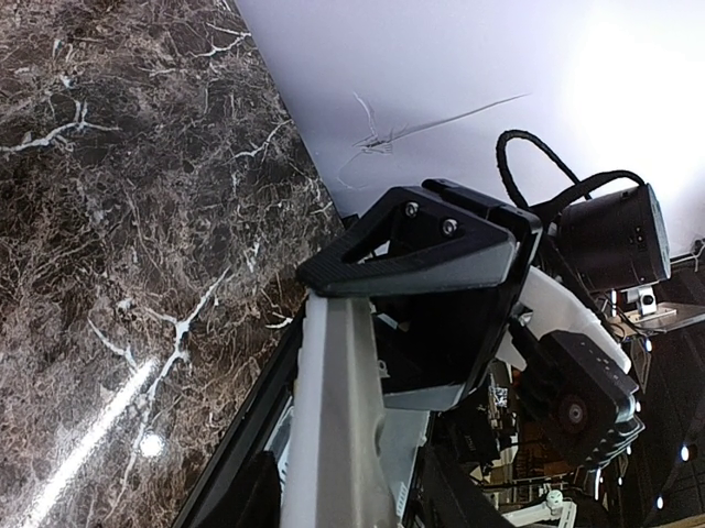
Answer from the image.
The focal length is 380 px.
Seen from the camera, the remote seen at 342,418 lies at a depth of 7 centimetres.
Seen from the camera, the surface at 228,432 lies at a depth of 36 centimetres.
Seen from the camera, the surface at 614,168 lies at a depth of 56 centimetres.
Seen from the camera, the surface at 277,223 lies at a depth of 53 centimetres.
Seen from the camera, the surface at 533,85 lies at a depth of 54 centimetres.
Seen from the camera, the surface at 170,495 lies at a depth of 27 centimetres.
